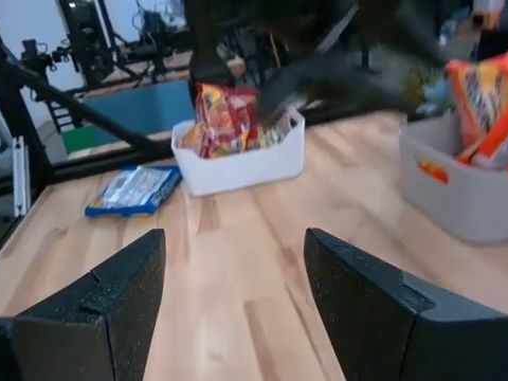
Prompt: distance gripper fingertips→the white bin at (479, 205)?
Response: 11.8 inches.

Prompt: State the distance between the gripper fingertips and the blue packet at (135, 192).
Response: 17.0 inches.

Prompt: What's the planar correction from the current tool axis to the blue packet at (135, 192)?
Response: 4.9 inches to the left and 5.3 inches down.

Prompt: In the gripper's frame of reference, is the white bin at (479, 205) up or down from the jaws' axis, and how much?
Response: 2.6 inches down.

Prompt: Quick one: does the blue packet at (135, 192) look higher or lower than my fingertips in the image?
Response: Higher.

